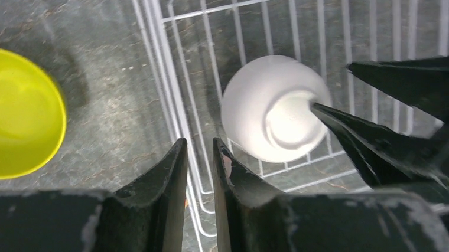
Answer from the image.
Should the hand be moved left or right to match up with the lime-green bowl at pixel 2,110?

Going by the photo, left.

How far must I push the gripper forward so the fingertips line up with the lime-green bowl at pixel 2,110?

Estimated 3.1 in.

